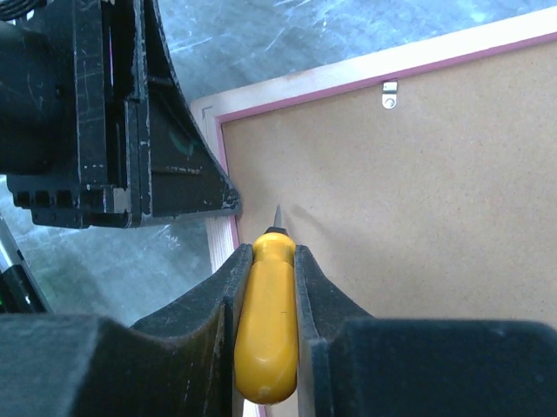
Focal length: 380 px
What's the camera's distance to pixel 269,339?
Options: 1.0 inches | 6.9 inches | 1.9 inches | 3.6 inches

3.6 inches

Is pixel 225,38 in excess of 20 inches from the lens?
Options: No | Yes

No

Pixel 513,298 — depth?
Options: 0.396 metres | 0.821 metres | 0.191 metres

0.191 metres

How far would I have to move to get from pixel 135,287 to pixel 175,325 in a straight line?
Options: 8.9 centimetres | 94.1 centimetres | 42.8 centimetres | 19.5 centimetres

19.5 centimetres

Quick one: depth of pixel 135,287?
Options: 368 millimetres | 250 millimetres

250 millimetres

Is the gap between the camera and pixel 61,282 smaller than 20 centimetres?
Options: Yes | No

No

